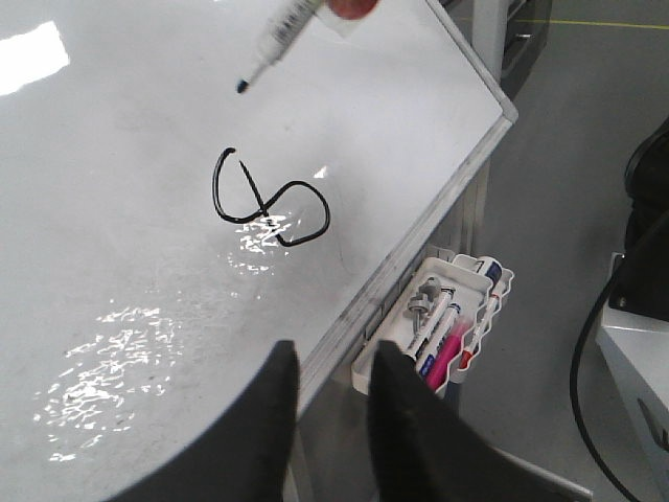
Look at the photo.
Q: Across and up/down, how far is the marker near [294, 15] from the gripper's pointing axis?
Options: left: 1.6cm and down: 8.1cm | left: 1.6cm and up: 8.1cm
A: left: 1.6cm and up: 8.1cm
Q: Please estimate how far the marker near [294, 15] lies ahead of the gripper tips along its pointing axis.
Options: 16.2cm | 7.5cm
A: 16.2cm
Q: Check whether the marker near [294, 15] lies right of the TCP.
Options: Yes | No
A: No
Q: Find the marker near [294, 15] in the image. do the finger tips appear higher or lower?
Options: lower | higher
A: lower
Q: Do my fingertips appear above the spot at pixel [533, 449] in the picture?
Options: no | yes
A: yes
